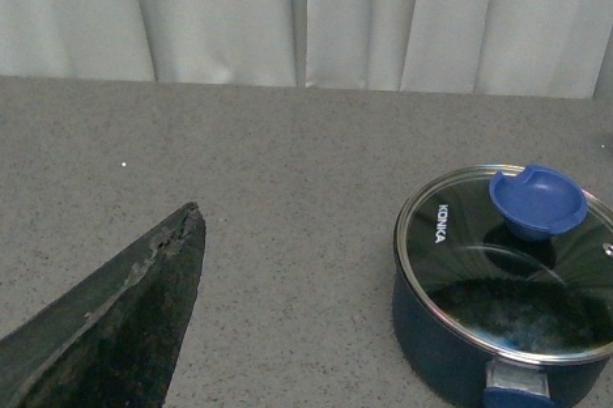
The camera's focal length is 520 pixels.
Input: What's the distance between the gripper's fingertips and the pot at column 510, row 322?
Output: About 0.239 m.
